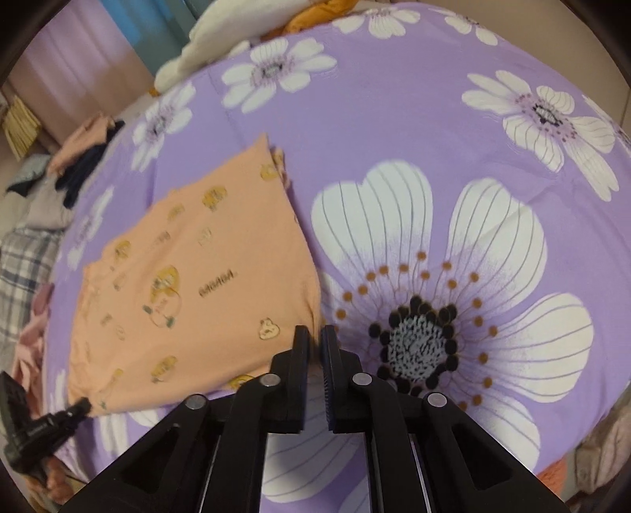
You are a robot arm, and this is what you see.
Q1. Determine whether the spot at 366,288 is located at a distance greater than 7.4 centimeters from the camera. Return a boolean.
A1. True

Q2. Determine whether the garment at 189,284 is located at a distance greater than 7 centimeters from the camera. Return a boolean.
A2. True

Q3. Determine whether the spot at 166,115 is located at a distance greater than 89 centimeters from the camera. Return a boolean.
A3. False

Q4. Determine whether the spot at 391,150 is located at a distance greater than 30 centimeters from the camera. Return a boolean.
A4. False

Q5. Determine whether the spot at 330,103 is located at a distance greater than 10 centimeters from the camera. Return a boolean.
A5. True

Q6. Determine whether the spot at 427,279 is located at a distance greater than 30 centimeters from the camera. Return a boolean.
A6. False

